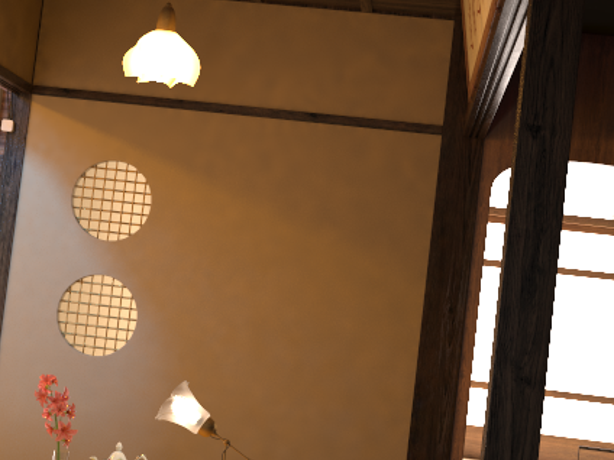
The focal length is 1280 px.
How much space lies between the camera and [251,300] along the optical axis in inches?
257

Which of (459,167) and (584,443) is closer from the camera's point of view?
(459,167)

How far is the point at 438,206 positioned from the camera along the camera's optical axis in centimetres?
647

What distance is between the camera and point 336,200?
257 inches

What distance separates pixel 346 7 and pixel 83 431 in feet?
8.38

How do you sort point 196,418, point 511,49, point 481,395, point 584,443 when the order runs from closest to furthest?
point 511,49, point 196,418, point 584,443, point 481,395

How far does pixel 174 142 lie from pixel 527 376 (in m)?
4.27

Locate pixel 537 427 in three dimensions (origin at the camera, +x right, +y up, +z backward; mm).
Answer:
(453, -388, -2542)

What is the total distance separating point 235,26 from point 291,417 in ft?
6.64

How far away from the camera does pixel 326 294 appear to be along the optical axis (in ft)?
21.3

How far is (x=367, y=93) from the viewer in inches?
258

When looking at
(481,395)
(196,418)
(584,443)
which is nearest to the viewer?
(196,418)

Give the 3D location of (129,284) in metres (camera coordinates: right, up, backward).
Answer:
(-0.91, -0.28, -6.57)

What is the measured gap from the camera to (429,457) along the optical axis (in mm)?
6385

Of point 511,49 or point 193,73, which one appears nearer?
point 511,49

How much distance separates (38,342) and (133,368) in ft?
1.70

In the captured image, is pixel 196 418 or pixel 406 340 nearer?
pixel 196 418

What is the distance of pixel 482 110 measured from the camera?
563 centimetres

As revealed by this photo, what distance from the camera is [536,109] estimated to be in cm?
259

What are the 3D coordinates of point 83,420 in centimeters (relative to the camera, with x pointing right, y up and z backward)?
(-115, -97, -654)

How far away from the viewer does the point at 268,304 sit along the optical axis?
6509 mm

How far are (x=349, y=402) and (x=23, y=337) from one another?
1711 mm

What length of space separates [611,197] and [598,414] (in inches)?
98.0
